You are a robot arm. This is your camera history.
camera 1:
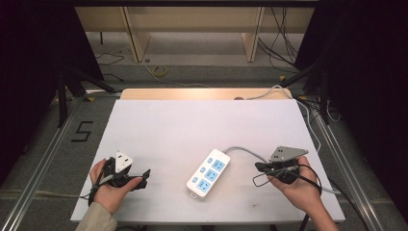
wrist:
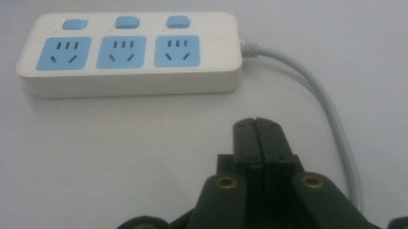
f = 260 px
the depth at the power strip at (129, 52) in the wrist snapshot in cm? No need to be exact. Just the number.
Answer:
20
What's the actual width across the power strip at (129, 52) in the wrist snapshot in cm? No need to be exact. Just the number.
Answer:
7
